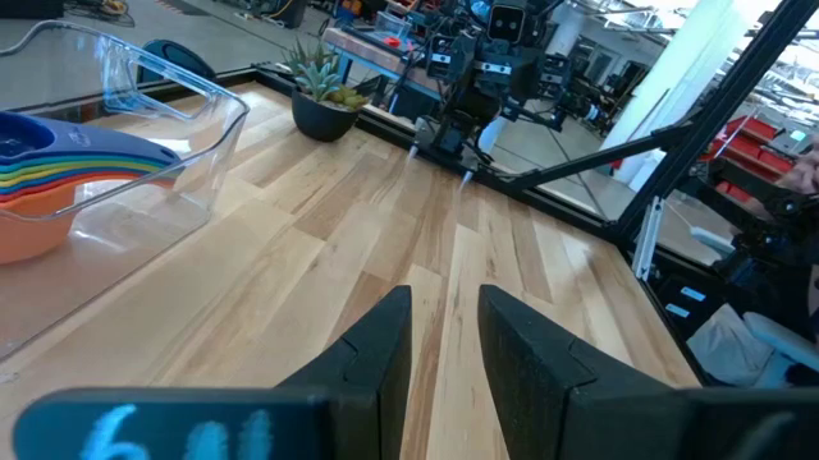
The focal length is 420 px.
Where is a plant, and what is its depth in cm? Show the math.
Pixel: (316, 81)
Opposite edges: (297, 82), (337, 82)
Apparent span = 337 - 297 = 40 px
Actual span: about 5.6 cm
Distance from the camera = focal length * actual span / apparent span = 420 * 5.6 / 40 = 58.8 cm
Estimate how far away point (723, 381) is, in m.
0.579
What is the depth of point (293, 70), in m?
0.603
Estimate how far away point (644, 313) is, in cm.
57.6
